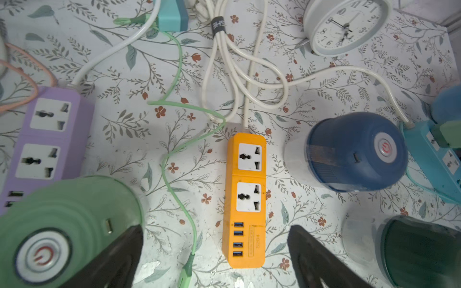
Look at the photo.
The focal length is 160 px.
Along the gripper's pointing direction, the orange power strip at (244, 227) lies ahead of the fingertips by 0.071 metres.
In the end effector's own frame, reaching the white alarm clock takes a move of 0.184 metres to the right, 0.129 metres up and 0.227 metres forward.
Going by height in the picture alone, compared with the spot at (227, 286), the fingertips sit higher.
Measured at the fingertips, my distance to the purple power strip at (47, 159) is 0.203 metres.
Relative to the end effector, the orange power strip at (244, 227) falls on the right.
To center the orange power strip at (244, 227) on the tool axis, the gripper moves 0.031 metres to the right and 0.090 metres down.
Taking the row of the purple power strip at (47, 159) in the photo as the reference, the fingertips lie below it.
